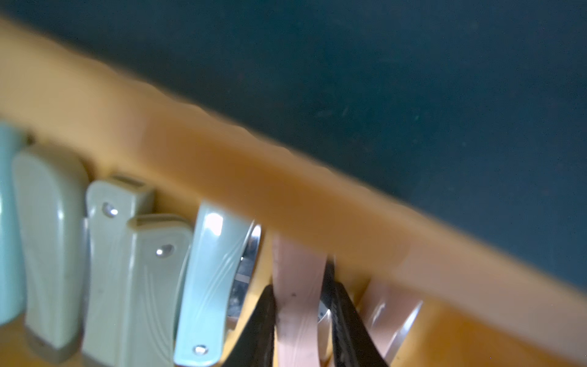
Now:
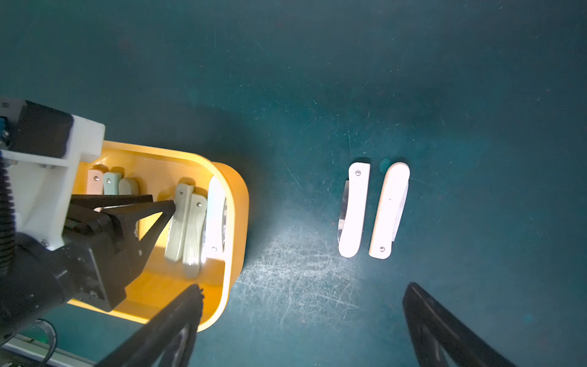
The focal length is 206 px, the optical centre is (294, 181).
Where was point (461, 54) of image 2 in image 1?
out of view
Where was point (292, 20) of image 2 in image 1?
out of view
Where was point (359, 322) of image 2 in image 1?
out of view
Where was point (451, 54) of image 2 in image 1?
out of view
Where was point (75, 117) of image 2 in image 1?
moved
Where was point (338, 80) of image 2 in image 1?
out of view
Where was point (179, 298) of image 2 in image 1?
on the gripper
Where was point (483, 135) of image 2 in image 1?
out of view
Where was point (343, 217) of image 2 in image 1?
out of view
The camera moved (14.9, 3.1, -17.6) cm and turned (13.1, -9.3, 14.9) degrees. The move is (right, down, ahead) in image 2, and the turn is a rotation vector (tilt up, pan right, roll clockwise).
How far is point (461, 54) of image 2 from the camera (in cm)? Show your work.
Same point in image 1: out of view, so can't triangulate
Depth by eye ≈ 20.8 cm
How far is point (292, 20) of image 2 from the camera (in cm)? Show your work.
Same point in image 1: out of view, so can't triangulate
Depth by eye ≈ 23.0 cm
